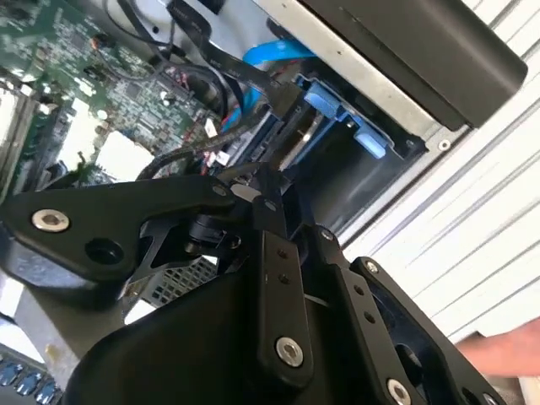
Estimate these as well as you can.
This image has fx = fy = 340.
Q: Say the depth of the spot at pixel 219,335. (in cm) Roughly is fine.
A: Somewhere near 7 cm.
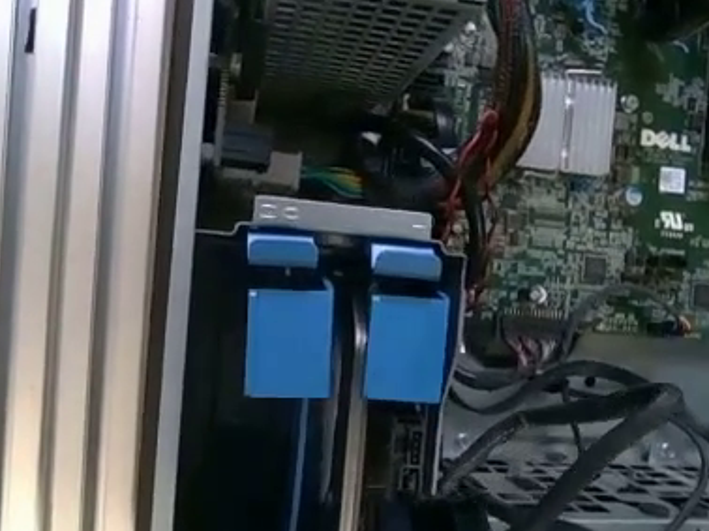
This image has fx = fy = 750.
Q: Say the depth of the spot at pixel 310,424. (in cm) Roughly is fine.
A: Somewhere near 21 cm.
